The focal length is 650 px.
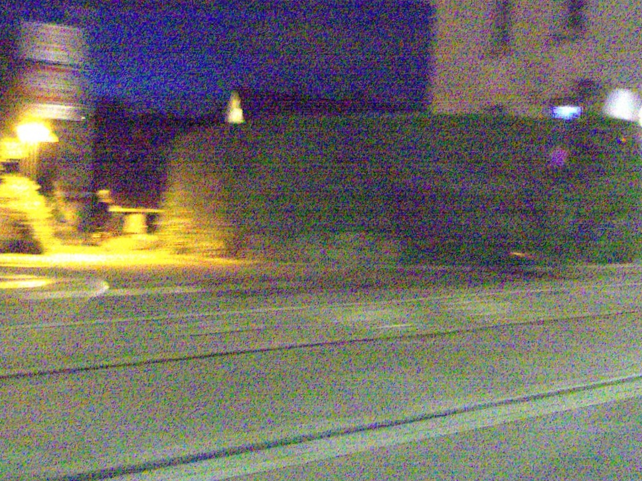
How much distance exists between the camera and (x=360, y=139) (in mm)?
12233

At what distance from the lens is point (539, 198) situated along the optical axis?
1138 cm

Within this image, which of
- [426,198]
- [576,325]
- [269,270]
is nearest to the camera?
[576,325]

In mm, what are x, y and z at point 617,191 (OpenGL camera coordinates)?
(5689, 900, -12107)

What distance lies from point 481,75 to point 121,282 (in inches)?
530

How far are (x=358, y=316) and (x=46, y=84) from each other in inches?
270

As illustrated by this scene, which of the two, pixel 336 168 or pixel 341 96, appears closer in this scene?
pixel 336 168

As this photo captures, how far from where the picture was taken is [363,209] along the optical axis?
12294mm

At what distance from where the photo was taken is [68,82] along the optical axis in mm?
10913

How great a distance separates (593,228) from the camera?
1181cm

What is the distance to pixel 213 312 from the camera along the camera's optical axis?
6.94 m

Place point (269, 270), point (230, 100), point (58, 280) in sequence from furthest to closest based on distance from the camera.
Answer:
point (230, 100), point (269, 270), point (58, 280)

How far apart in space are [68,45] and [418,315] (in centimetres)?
729

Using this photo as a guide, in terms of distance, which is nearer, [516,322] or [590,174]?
[516,322]

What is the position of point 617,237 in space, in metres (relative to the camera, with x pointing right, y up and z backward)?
(5.77, 0.06, -12.38)

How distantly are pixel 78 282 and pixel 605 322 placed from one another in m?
6.44

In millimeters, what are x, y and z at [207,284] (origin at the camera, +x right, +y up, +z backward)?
(-1467, -545, -8729)

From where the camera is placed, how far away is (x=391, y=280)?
31.4 feet

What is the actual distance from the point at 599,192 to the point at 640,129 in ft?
10.7

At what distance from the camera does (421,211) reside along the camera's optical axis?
38.1 ft

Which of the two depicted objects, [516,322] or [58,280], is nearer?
[516,322]

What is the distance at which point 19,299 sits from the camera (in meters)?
7.35

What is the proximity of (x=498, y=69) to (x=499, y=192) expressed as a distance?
8134mm
